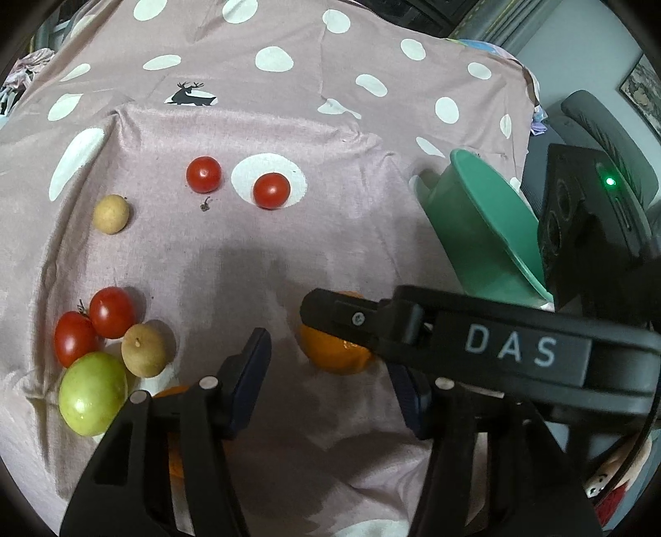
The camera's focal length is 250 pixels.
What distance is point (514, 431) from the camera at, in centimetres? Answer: About 4.6 cm
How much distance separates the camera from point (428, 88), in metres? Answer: About 0.437 m
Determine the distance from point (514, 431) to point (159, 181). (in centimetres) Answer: About 24.3 cm
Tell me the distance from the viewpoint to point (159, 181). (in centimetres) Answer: About 15.5 cm
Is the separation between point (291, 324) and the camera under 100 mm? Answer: No
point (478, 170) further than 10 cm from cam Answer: Yes
